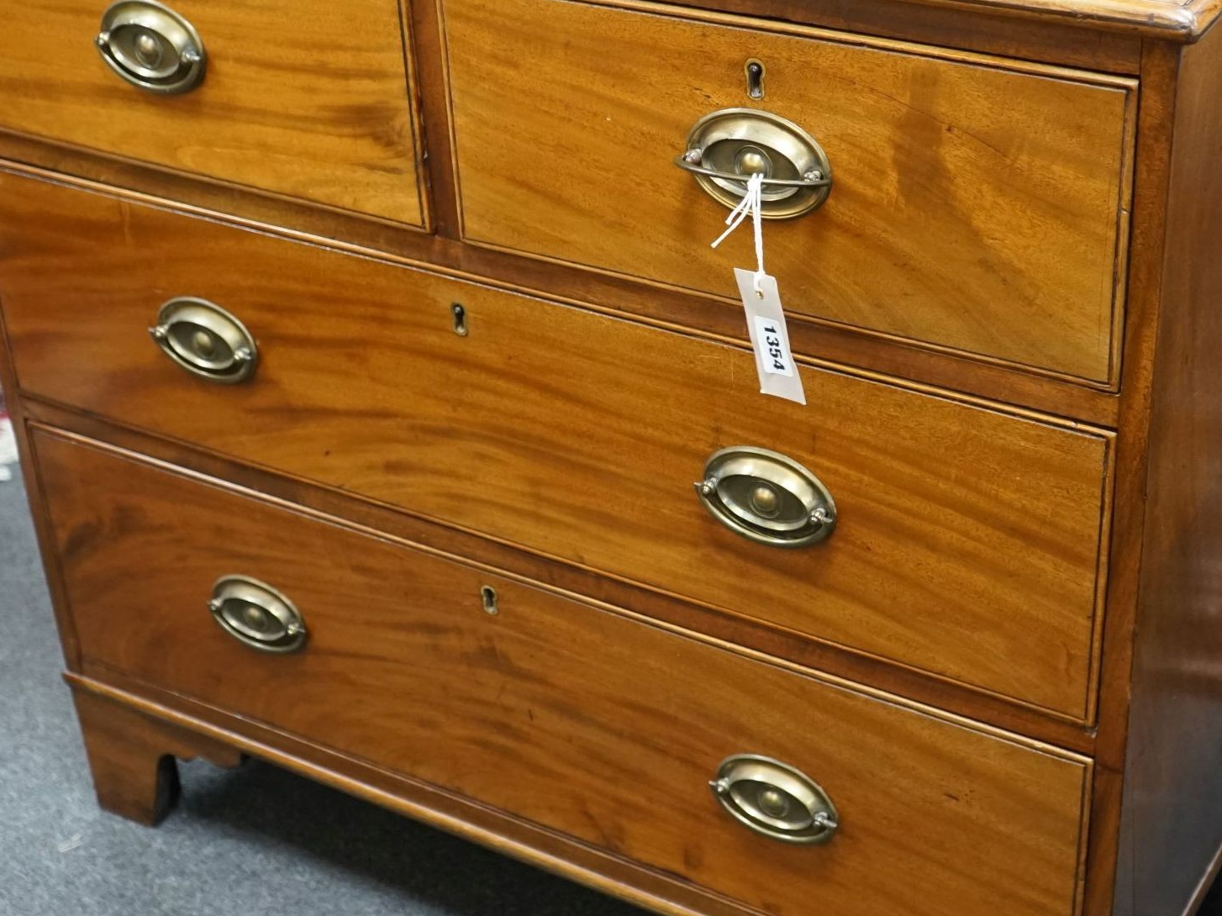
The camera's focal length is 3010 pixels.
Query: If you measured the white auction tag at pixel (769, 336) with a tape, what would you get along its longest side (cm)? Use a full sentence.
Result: The length of the white auction tag at pixel (769, 336) is about 7 cm.
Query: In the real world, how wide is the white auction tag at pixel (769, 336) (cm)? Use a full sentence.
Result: Width-wise, the white auction tag at pixel (769, 336) comes in at 2 cm.
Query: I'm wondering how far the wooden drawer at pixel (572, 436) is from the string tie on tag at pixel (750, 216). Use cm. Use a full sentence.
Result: The segment joining the string tie on tag at pixel (750, 216) and the wooden drawer at pixel (572, 436) has a length of 21 cm.
